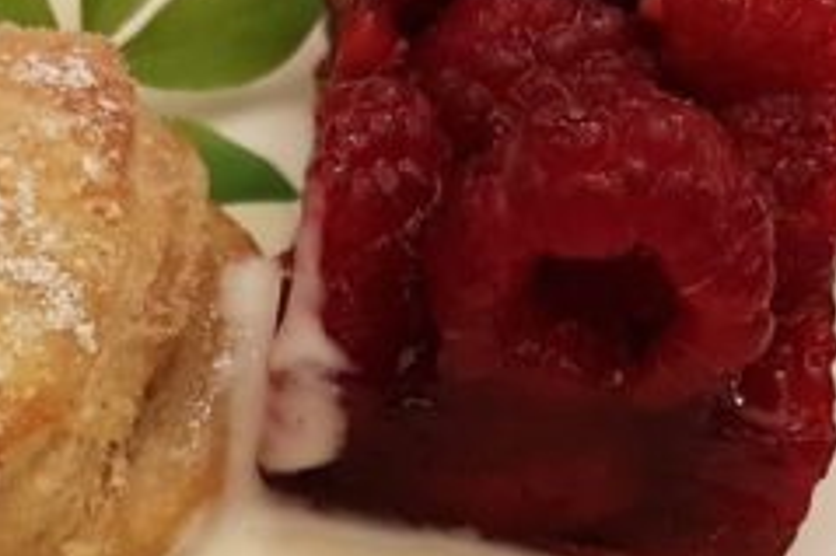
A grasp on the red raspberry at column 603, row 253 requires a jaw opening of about 22 mm.
